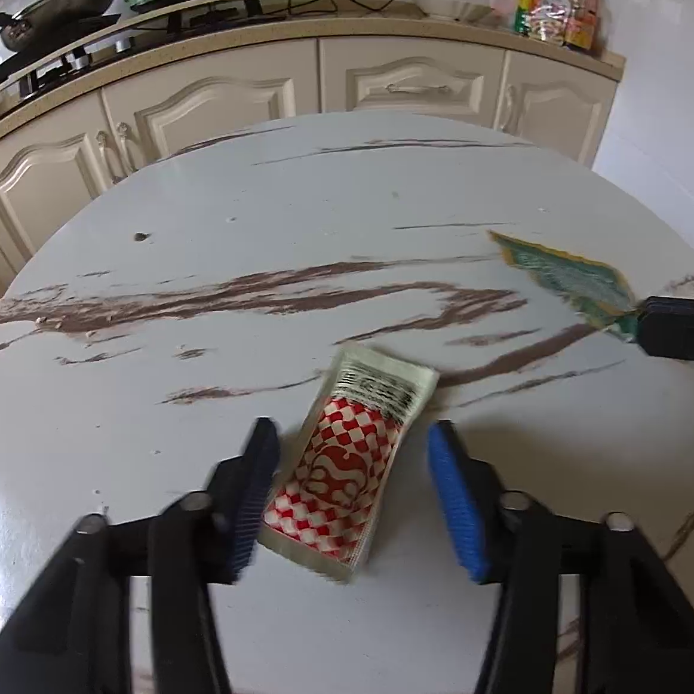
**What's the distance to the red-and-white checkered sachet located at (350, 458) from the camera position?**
Around 13 cm.

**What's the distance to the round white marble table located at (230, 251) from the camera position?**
Around 21 cm.

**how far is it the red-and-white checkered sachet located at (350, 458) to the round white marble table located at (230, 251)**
Roughly 14 cm.

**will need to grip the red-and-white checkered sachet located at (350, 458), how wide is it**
I'd estimate 3 cm.

